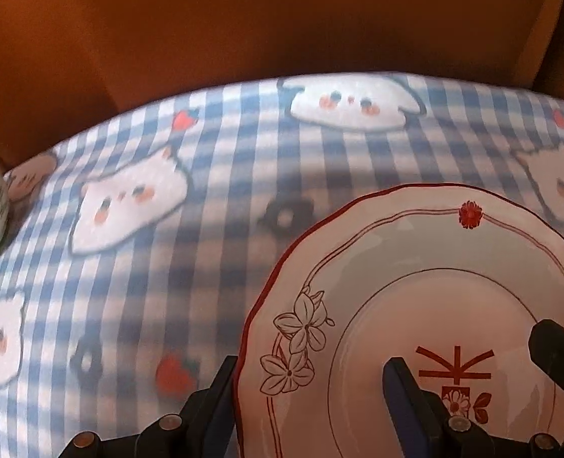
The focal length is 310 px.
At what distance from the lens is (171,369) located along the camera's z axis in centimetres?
13.3

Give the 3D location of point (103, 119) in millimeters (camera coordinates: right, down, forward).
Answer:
(-181, -118, 263)

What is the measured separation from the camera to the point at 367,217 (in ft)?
0.430

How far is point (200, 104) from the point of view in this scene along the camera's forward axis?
0.774 feet

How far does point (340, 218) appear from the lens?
0.424 ft

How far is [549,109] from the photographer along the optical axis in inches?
7.56

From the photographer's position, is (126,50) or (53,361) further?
(126,50)

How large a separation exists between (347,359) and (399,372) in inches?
1.07

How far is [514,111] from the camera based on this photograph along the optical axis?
0.645 ft

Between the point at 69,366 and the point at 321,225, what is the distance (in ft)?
0.539

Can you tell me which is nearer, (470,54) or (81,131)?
(470,54)

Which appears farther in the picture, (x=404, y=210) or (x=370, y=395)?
(x=404, y=210)

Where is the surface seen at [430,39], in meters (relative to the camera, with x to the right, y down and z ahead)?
(0.112, -0.160, 0.196)

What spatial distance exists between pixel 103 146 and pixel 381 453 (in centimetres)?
30.2

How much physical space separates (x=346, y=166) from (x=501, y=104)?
0.522ft

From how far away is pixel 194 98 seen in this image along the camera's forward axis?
238 millimetres

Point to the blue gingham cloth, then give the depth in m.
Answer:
(218, 243), 0.167 m

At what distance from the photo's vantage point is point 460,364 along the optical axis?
0.372 feet
